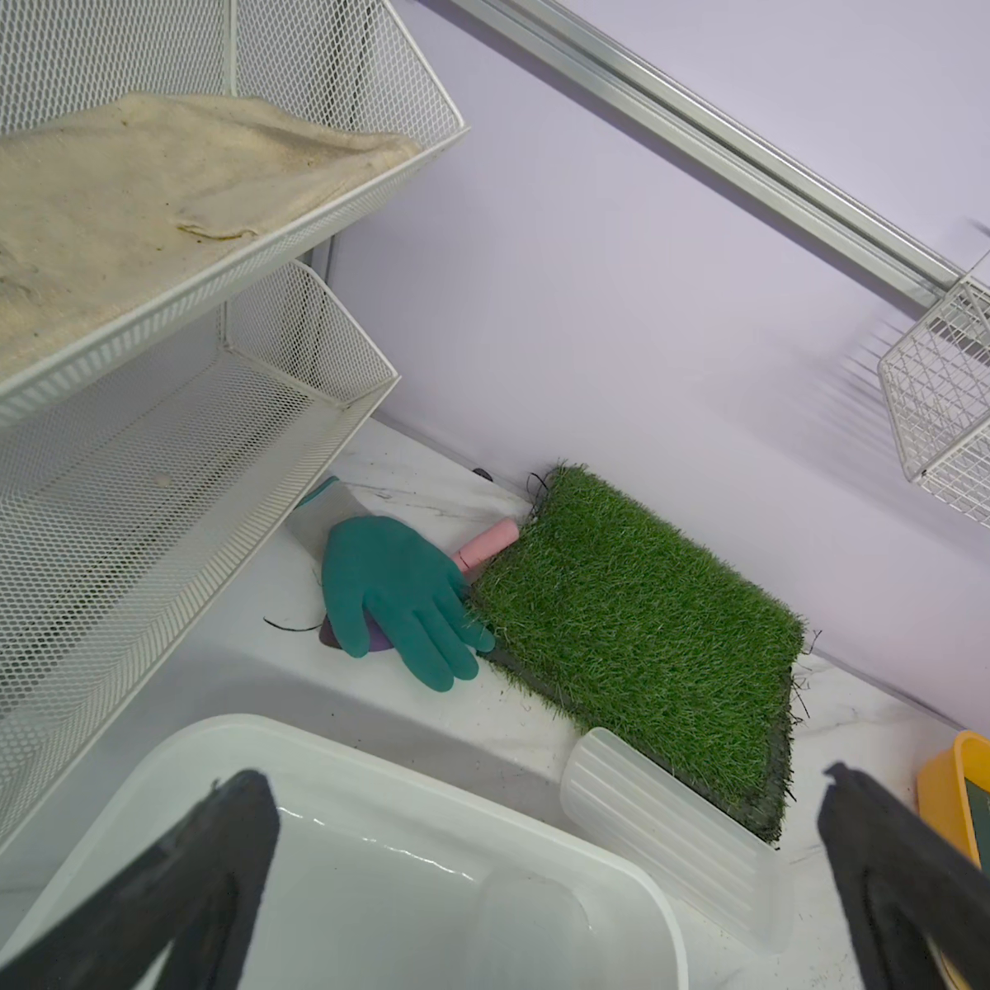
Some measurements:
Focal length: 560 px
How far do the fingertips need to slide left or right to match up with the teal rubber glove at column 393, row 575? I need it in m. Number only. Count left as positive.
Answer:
0.147
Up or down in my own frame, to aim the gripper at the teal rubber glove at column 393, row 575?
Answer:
down
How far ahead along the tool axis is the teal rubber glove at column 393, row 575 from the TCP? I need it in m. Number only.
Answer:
0.343
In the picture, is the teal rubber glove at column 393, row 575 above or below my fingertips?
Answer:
above
